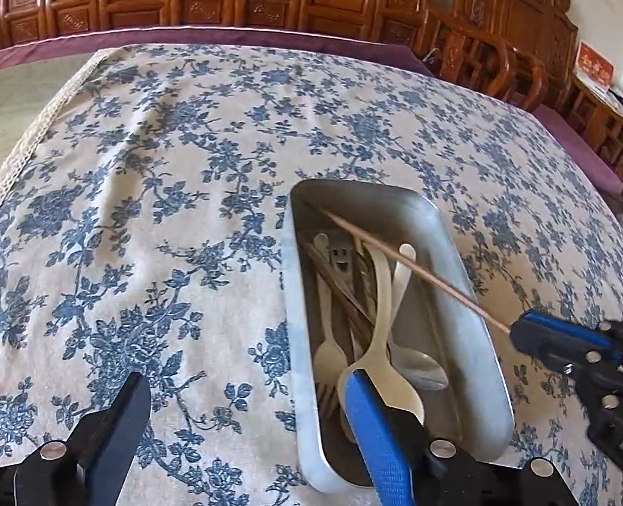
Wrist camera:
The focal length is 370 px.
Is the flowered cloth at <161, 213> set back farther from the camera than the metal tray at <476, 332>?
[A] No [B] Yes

[B] Yes

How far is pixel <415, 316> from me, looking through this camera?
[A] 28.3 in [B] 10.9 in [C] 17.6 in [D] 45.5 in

[B] 10.9 in

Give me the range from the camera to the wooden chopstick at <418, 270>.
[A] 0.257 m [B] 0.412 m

[A] 0.257 m

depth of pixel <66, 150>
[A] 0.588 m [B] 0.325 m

[B] 0.325 m

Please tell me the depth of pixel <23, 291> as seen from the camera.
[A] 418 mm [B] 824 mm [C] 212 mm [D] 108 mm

[C] 212 mm

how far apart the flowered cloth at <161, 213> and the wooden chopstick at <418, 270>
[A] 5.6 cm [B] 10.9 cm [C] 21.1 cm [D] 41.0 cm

[C] 21.1 cm

